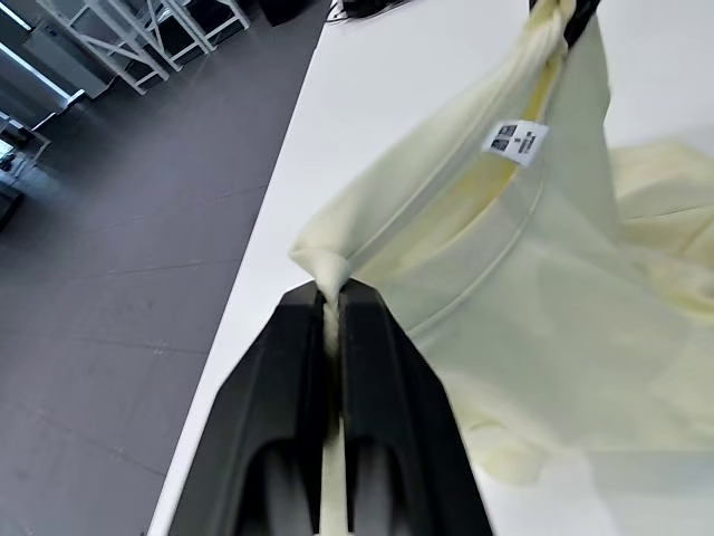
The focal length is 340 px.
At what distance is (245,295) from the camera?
51.6cm

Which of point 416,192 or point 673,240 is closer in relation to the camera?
point 416,192

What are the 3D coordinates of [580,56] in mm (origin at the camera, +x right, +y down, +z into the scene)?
(95, -97, 143)

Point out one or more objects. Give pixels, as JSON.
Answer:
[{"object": "dark grey floor", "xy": [122, 278]}]

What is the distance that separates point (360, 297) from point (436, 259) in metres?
0.055

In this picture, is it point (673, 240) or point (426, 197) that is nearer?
point (426, 197)

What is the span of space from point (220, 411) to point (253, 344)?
0.047 feet

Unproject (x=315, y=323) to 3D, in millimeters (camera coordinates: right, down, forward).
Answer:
(-9, 8, 72)

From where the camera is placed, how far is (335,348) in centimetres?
7.5

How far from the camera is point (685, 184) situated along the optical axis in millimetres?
273

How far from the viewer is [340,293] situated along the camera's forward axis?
0.080m

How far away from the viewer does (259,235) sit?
1.923ft

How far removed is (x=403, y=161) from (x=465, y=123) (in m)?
0.026

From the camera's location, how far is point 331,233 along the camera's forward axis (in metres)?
0.093

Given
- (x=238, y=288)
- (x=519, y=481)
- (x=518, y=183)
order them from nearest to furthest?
1. (x=518, y=183)
2. (x=519, y=481)
3. (x=238, y=288)

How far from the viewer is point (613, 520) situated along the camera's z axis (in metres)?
0.209

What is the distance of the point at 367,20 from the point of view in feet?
2.485
